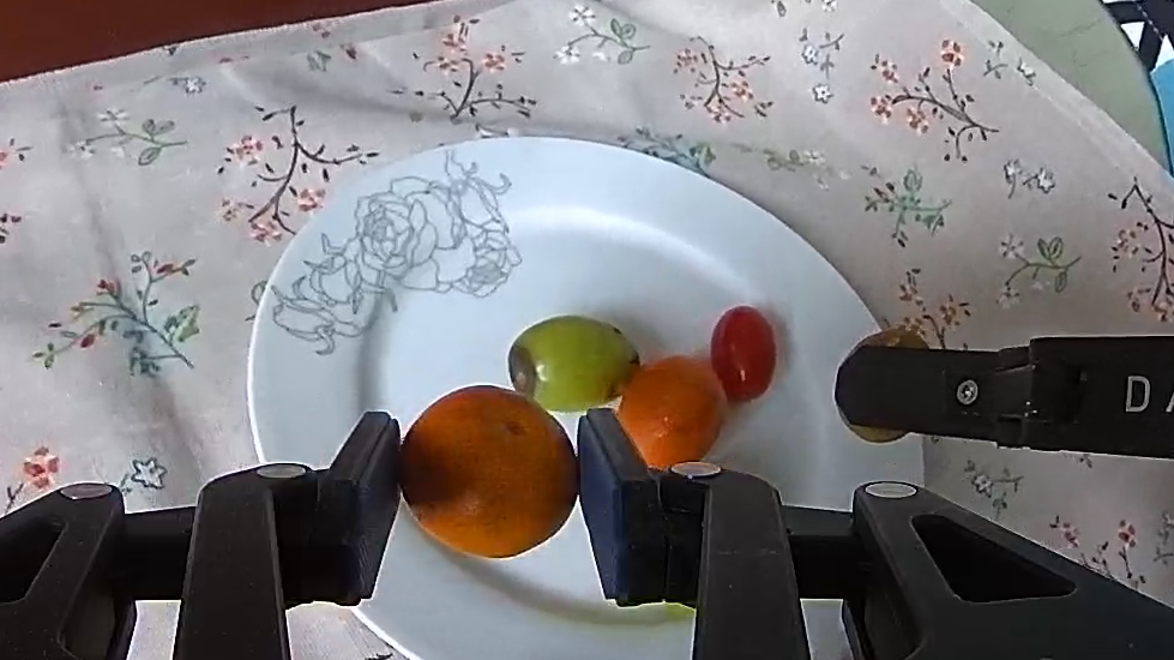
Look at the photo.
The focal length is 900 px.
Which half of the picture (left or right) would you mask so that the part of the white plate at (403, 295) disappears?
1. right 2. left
2
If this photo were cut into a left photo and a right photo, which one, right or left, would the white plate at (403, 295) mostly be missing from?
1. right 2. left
1
